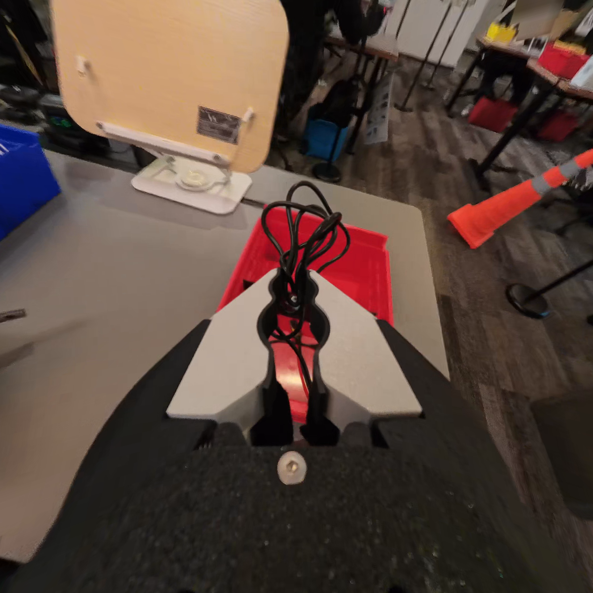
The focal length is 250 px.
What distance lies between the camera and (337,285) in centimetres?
46.8

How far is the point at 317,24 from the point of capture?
133.2cm

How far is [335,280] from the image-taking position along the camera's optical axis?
475 millimetres

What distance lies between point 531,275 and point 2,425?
2378mm

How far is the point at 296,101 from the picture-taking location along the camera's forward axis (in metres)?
1.598

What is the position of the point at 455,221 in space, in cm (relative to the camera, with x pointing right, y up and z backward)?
(112.0, 52.5, -175.0)

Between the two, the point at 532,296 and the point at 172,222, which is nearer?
the point at 172,222

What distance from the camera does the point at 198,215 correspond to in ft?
1.692

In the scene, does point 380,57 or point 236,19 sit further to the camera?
point 380,57

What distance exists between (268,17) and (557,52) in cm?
272.5

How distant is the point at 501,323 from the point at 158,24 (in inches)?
70.15

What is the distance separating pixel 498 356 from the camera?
126.3cm

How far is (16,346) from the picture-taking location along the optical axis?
321mm

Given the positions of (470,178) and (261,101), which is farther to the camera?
(470,178)

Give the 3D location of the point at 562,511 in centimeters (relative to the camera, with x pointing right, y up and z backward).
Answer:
(98.7, -79.8, -92.4)

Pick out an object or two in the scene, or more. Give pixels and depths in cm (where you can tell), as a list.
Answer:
- red bin (369, 256): 44.8 cm
- cable (301, 224)

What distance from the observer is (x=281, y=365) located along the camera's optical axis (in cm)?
36.5

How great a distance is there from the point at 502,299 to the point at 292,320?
167.6 cm
